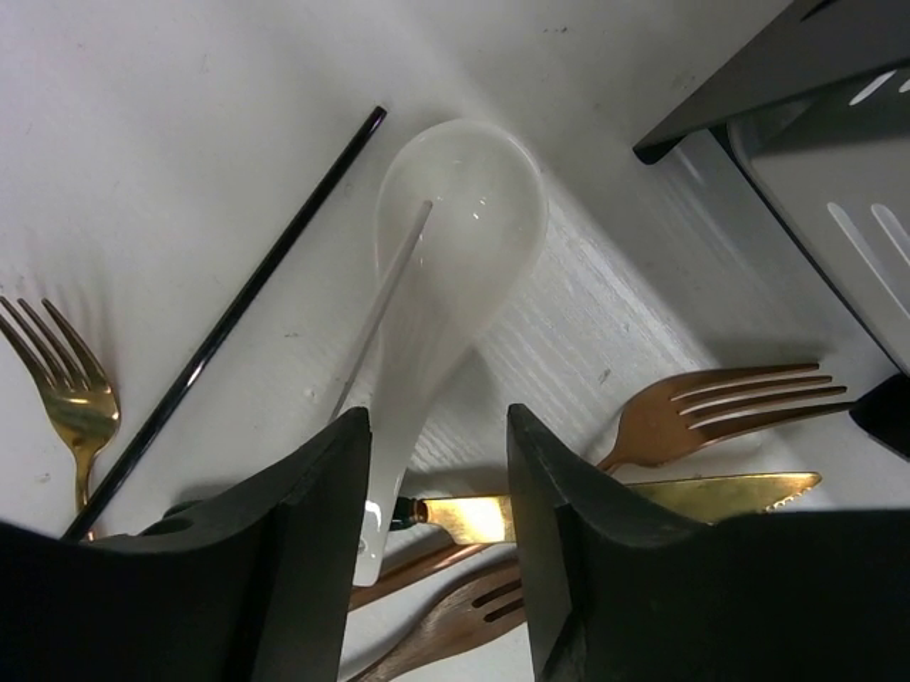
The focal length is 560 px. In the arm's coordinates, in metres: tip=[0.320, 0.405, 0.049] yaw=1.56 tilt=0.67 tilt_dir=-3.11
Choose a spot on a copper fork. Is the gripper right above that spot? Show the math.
Copper fork: pixel (725, 405)
Going straight down, the gripper lands at: (442, 397)
Offset right in the image ≈ 0.079 m
Offset up in the image ≈ 0.000 m
Image right, in the arm's axes = (cos(yaw), sin(yaw)) = (cos(1.56), sin(1.56)) = (0.011, 1.000)
Image up, in the arm's axes = (-sin(yaw), cos(yaw)) = (-1.000, 0.011)
Move = offset right × image right + offset up × image up = 0.079 × (0.011, 1.000) + 0.000 × (-1.000, 0.011) = (0.001, 0.079) m
Target = tip + move = (0.320, 0.405) + (0.001, 0.079) = (0.321, 0.484) m
Distance to move = √(0.001² + 0.079²) = 0.079 m
Lined up (within 0.02 m)? 0.079 ≥ 0.02, so no
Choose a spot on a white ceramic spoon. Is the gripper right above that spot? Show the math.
White ceramic spoon: pixel (448, 242)
Going straight down, the gripper lands at: (442, 397)
Offset right in the image ≈ 0.004 m
Offset up in the image ≈ 0.045 m
Image right, in the arm's axes = (cos(yaw), sin(yaw)) = (cos(1.56), sin(1.56)) = (0.011, 1.000)
Image up, in the arm's axes = (-sin(yaw), cos(yaw)) = (-1.000, 0.011)
Move = offset right × image right + offset up × image up = 0.004 × (0.011, 1.000) + 0.045 × (-1.000, 0.011) = (-0.045, 0.004) m
Target = tip + move = (0.320, 0.405) + (-0.045, 0.004) = (0.275, 0.409) m
Distance to move = √((-0.045)² + 0.004²) = 0.045 m
Lined up (within 0.02 m)? 0.045 ≥ 0.02, so no
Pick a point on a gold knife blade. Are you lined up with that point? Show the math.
Gold knife blade: pixel (723, 496)
Going straight down, the gripper lands at: (442, 397)
Offset right in the image ≈ 0.081 m
Offset up in the image ≈ -0.028 m
Image right, in the arm's axes = (cos(yaw), sin(yaw)) = (cos(1.56), sin(1.56)) = (0.011, 1.000)
Image up, in the arm's axes = (-sin(yaw), cos(yaw)) = (-1.000, 0.011)
Move = offset right × image right + offset up × image up = 0.081 × (0.011, 1.000) + (-0.028) × (-1.000, 0.011) = (0.029, 0.081) m
Target = tip + move = (0.320, 0.405) + (0.029, 0.081) = (0.349, 0.486) m
Distance to move = √(0.029² + 0.081²) = 0.086 m
Lined up (within 0.02 m)? 0.086 ≥ 0.02, so no
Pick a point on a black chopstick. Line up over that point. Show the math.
Black chopstick: pixel (242, 299)
Going straight down, the gripper lands at: (442, 397)
Offset right in the image ≈ -0.057 m
Offset up in the image ≈ 0.029 m
Image right, in the arm's axes = (cos(yaw), sin(yaw)) = (cos(1.56), sin(1.56)) = (0.011, 1.000)
Image up, in the arm's axes = (-sin(yaw), cos(yaw)) = (-1.000, 0.011)
Move = offset right × image right + offset up × image up = -0.057 × (0.011, 1.000) + 0.029 × (-1.000, 0.011) = (-0.030, -0.057) m
Target = tip + move = (0.320, 0.405) + (-0.030, -0.057) = (0.290, 0.348) m
Distance to move = √((-0.030)² + (-0.057)²) = 0.064 m
Lined up before the move (within 0.02 m)? 0.064 ≥ 0.02, so no
